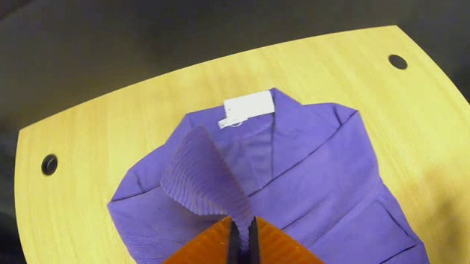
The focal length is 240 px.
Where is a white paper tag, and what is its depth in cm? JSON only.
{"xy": [247, 108], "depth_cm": 43.3}
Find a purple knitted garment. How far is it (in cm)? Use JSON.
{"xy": [290, 188], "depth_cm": 35.2}
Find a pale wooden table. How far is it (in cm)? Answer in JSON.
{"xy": [439, 120], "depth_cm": 39.6}
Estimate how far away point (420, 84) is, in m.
0.449
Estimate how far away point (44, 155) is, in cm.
40.8
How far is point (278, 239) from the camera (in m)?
0.117
